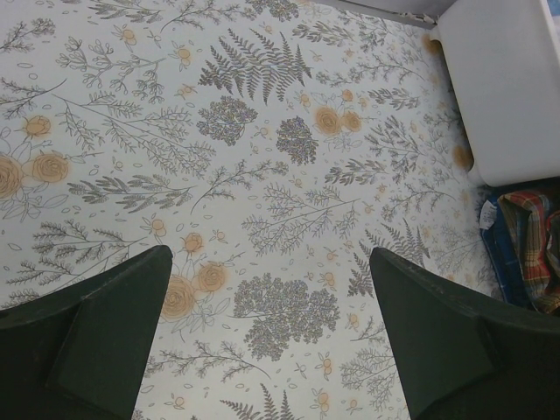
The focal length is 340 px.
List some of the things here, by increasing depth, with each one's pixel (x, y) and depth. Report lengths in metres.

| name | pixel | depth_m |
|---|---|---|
| white plastic container | [502, 57] | 0.471 |
| plaid cloth | [526, 213] | 0.481 |
| plaid cloth | [553, 223] | 0.495 |
| plaid cloth | [497, 241] | 0.528 |

